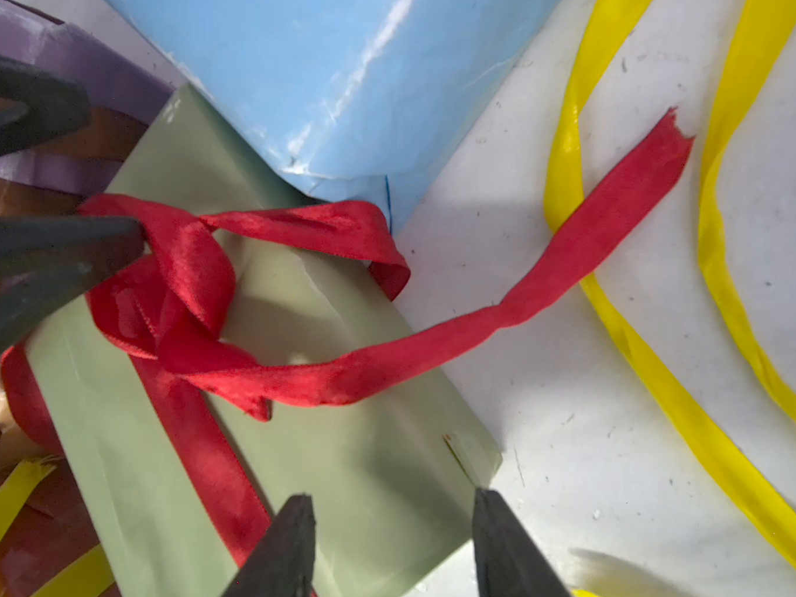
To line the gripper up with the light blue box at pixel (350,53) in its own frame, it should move 1.1 cm to the left and 9.3 cm up.
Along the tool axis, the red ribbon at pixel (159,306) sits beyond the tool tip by 4.1 cm.
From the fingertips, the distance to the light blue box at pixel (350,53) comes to 10.8 cm.
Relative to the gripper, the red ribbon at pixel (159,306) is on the left.
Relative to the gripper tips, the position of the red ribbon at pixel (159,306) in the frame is higher.
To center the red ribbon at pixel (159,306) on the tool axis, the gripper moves 7.0 cm to the left and 3.1 cm up.
